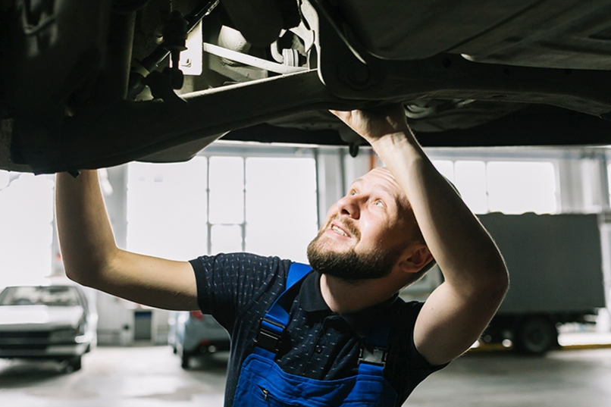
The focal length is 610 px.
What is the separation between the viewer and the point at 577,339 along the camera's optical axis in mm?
9964

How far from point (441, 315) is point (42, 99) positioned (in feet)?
2.95

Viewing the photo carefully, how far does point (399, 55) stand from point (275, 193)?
32.8 ft

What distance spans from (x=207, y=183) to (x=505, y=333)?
5381mm

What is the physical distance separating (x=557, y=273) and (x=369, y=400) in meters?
7.75

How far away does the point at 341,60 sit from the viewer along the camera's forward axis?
1136mm

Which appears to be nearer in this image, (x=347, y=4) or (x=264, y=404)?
(x=347, y=4)

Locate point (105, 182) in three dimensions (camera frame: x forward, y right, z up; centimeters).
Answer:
(925, -310, 33)

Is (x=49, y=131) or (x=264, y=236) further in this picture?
(x=264, y=236)

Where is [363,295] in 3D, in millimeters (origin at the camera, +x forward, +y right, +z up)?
(1470, 139, -222)

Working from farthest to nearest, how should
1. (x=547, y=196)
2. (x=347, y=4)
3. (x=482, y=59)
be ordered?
(x=547, y=196)
(x=482, y=59)
(x=347, y=4)

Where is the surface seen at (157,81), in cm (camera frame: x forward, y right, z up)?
(112, -28, 23)

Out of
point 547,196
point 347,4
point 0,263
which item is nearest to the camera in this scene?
point 347,4

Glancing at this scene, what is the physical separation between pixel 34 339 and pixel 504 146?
5.73 meters

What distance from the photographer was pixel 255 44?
105 centimetres

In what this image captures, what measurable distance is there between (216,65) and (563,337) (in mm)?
10025

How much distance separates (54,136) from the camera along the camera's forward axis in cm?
106

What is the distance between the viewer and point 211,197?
10597 millimetres

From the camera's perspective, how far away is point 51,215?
986 centimetres

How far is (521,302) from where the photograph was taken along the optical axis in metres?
8.17

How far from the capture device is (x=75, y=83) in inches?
38.1

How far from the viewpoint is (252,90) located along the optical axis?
1152mm

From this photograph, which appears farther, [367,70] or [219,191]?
[219,191]
